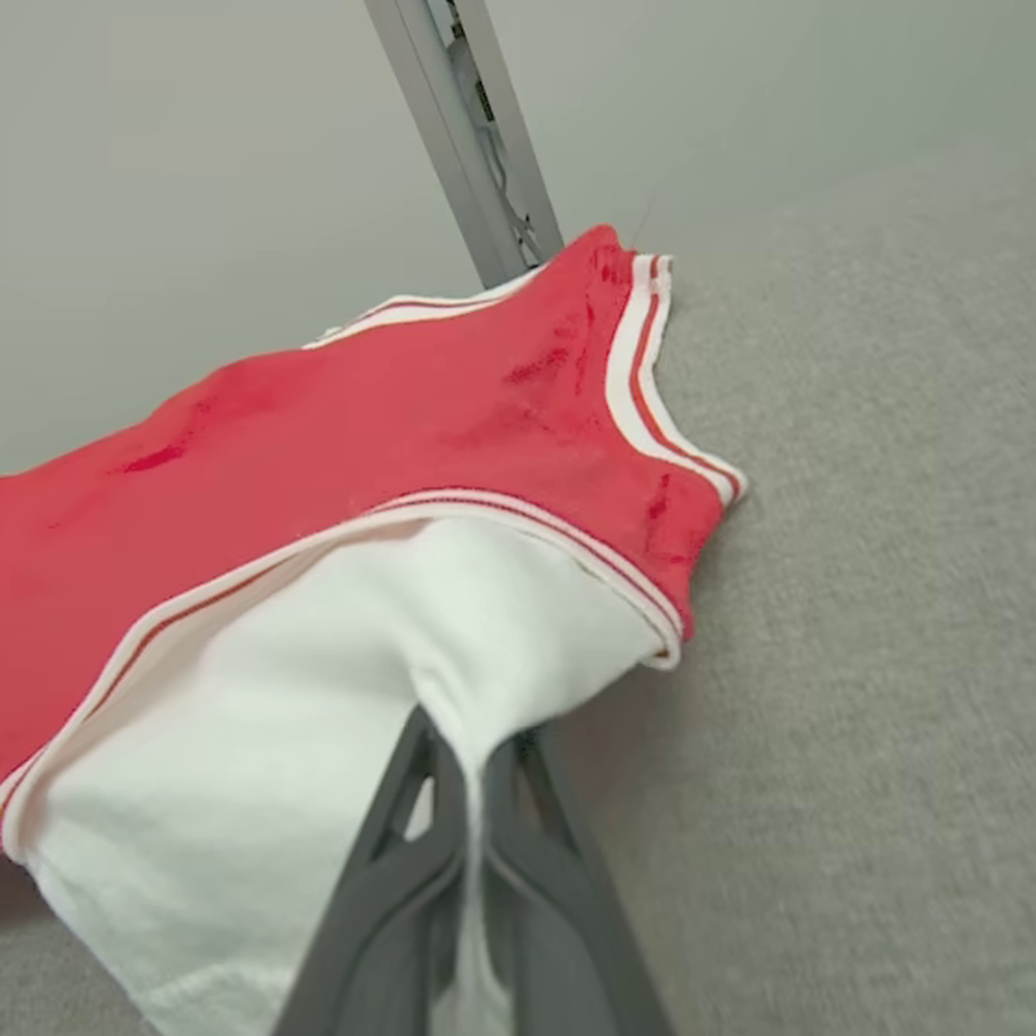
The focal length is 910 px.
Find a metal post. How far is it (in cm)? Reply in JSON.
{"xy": [447, 80], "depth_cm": 60.4}
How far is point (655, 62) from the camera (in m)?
0.59
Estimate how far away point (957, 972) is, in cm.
13.8
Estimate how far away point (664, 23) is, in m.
0.57
